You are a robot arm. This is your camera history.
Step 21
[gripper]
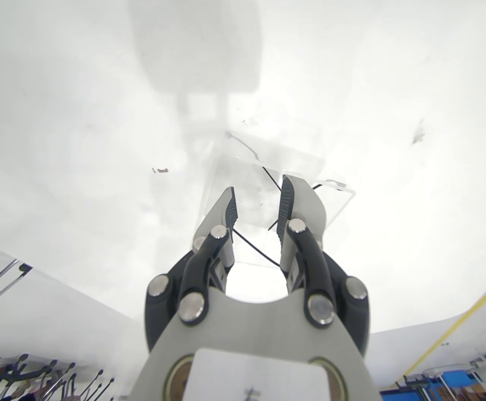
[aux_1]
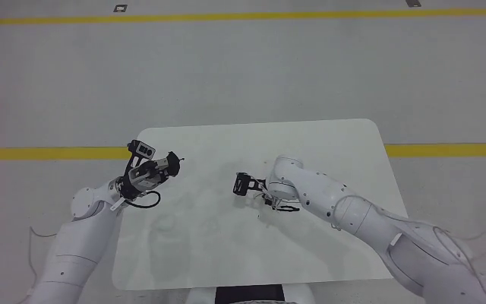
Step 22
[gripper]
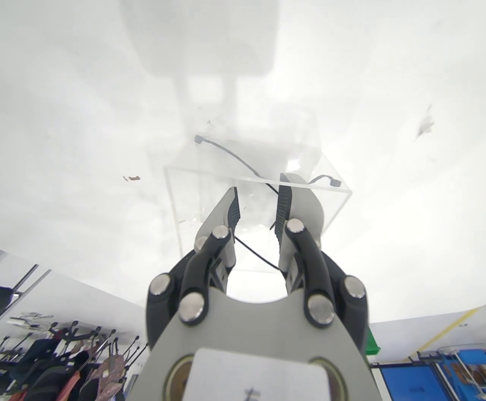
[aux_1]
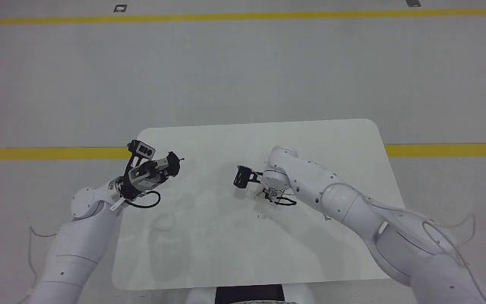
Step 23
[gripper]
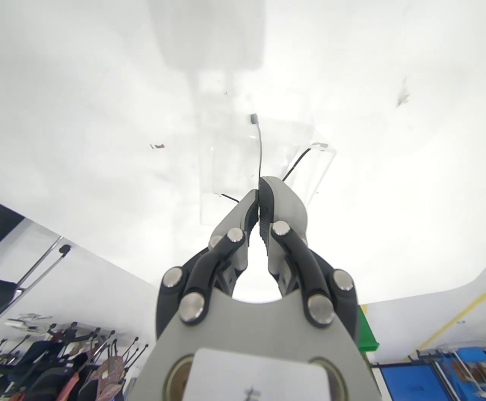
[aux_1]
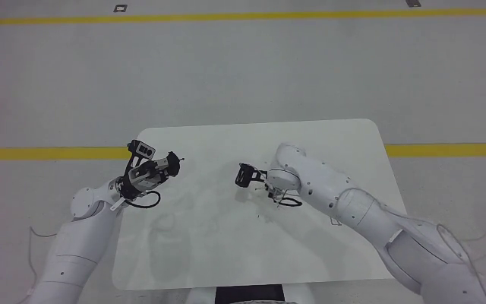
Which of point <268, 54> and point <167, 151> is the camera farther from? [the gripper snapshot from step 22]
point <167, 151>
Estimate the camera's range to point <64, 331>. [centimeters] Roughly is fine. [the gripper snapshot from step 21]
176
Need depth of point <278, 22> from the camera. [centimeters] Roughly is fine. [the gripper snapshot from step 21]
9
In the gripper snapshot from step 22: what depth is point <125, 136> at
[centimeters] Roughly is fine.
11
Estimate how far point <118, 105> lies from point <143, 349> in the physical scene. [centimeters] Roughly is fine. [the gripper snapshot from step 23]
450
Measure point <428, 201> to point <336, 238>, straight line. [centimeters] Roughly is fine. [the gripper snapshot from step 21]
10
